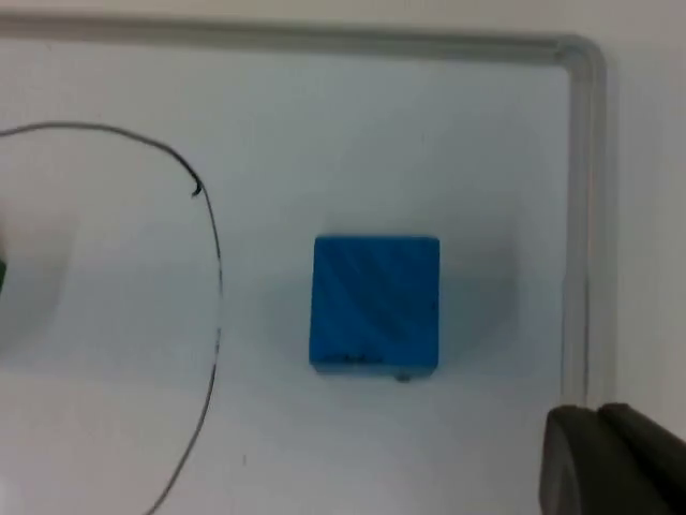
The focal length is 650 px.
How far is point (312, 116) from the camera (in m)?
0.315
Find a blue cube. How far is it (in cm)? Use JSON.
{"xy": [375, 283], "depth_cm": 24.1}
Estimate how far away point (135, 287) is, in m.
0.301
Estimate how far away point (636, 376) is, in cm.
27.8
